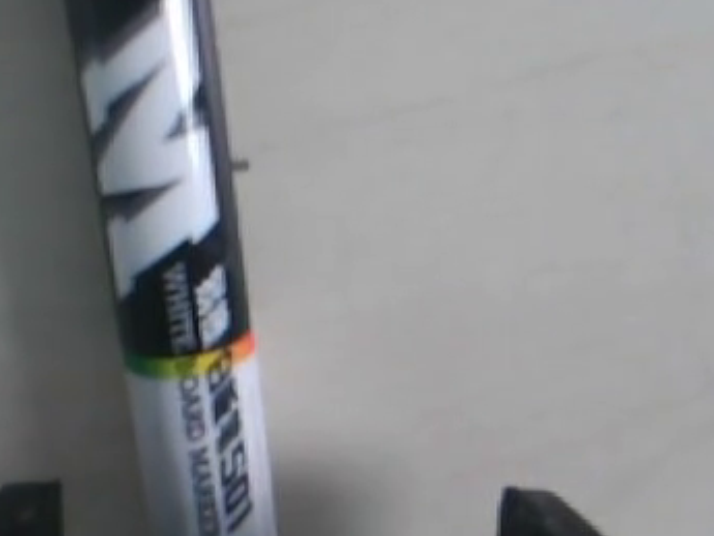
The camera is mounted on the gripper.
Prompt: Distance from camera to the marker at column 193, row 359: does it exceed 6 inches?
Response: No.

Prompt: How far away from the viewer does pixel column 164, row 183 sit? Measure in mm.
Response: 102 millimeters.

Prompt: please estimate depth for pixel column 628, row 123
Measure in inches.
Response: 4.7 inches.

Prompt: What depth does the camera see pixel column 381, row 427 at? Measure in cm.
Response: 12.8 centimeters.

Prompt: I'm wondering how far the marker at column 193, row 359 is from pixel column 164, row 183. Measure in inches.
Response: 0.7 inches.

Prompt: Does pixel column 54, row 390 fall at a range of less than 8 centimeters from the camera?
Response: No.

